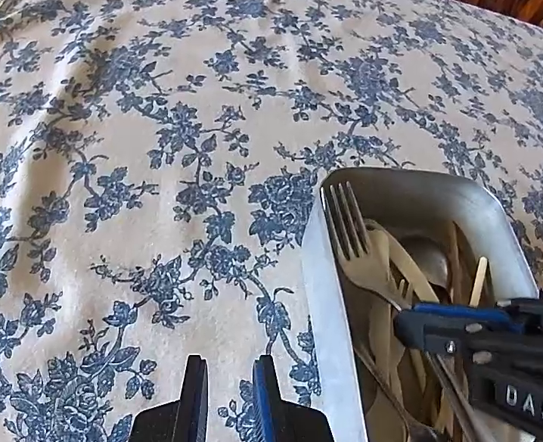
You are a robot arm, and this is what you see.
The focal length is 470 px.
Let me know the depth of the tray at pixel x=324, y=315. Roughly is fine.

Around 229 millimetres

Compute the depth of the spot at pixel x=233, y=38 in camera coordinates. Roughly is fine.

Around 442 millimetres

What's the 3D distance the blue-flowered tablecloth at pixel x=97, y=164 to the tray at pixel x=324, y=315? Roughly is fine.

Around 188 millimetres

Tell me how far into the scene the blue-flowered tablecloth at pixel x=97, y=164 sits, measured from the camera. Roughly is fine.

Around 307 millimetres

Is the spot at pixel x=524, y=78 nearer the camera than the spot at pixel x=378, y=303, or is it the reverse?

The spot at pixel x=378, y=303

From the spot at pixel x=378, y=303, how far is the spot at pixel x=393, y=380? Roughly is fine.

Around 45 millimetres

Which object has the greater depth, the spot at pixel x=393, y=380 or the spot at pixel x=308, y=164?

The spot at pixel x=308, y=164

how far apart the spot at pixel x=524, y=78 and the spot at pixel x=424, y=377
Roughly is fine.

Around 467 millimetres

